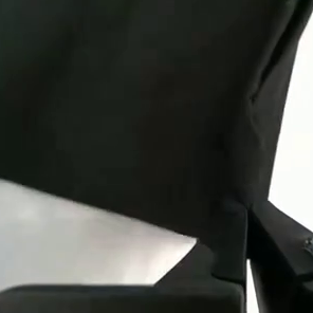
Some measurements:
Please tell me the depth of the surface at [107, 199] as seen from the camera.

10.6 cm

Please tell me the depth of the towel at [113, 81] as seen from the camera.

11.1 cm

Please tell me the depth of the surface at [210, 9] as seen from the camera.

13.3 cm

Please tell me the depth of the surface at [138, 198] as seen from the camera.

11.1 cm

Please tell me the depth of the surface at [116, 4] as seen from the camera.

11.2 cm

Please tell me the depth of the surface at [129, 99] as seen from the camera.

11.3 cm

